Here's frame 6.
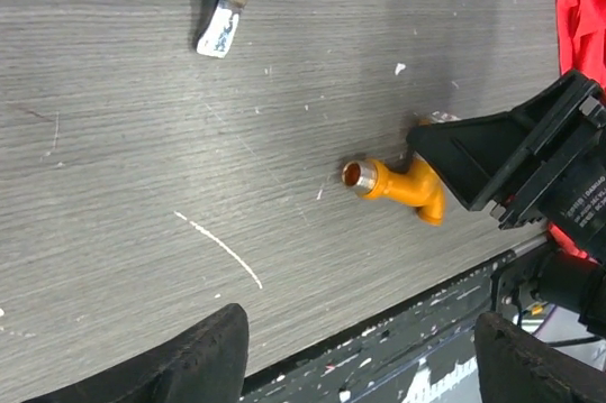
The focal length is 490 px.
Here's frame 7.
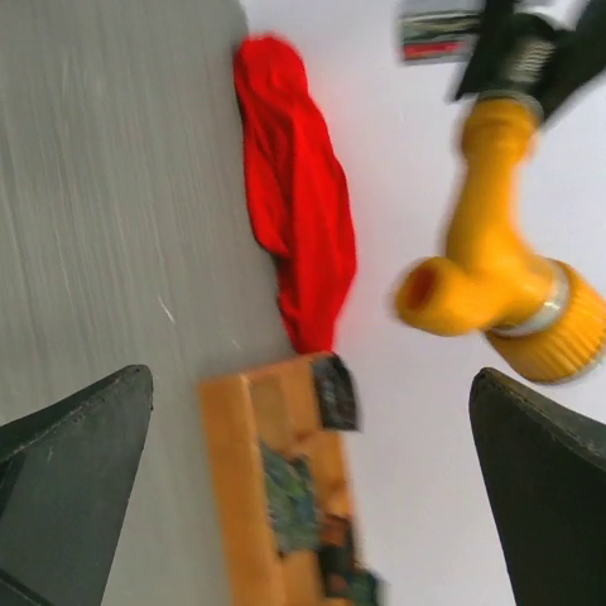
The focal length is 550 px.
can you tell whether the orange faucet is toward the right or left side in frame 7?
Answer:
right
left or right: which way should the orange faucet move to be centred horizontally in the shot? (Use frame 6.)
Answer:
left
